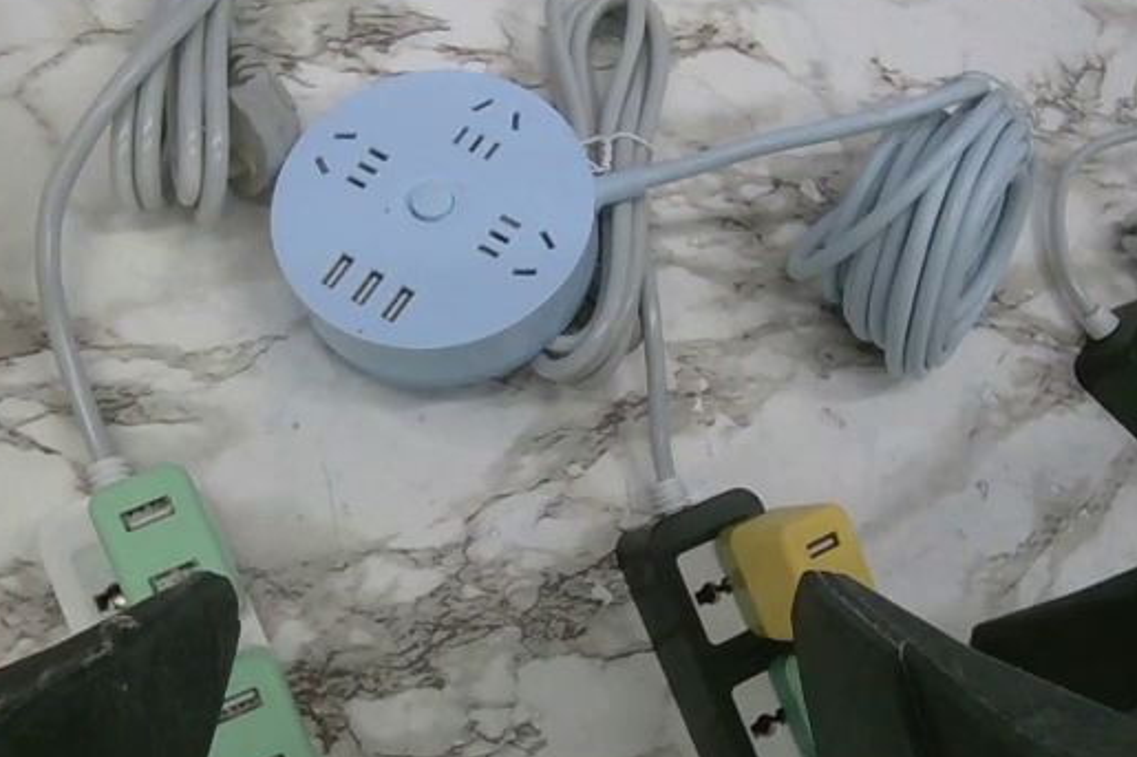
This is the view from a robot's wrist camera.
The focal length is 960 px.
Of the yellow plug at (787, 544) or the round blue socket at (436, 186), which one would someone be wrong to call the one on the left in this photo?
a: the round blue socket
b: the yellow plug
b: the yellow plug
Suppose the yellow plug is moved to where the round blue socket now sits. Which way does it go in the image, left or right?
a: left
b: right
a: left
